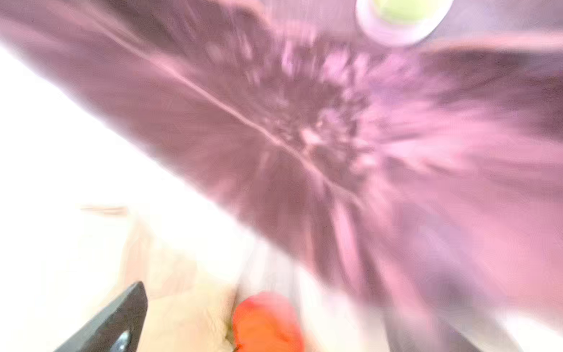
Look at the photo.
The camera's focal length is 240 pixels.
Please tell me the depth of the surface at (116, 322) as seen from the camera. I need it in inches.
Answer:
It's 3 in away.
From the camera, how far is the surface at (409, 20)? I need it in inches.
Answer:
The camera is 9 in from the surface at (409, 20).
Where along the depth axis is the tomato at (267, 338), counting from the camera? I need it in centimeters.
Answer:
Maybe 22 cm.
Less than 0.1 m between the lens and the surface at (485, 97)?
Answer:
No.
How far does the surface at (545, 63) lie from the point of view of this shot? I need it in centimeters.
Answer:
That's 25 cm.
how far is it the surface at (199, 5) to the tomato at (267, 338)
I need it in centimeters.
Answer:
It comes to 35 cm.
